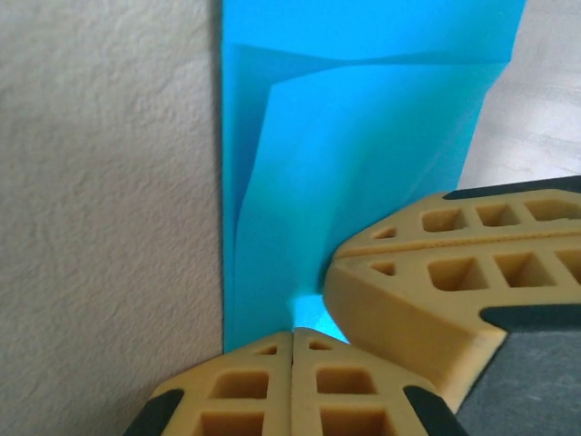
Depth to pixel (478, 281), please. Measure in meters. 0.071 meters, roughly.
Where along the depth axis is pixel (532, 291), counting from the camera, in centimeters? 6.3 centimeters from the camera.
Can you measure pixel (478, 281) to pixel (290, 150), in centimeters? It comes to 4.6 centimeters.
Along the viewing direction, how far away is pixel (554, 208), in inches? Roughly 3.3 inches.
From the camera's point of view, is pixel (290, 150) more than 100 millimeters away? Nope.
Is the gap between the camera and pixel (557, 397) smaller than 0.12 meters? Yep.
